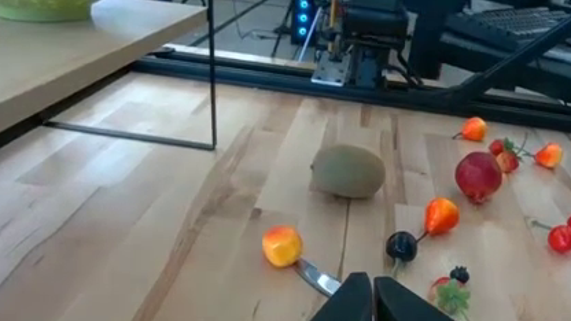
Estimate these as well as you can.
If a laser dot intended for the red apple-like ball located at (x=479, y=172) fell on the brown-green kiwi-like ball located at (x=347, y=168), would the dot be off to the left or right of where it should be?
left

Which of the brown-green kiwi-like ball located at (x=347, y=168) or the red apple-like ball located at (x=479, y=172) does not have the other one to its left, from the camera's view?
the brown-green kiwi-like ball

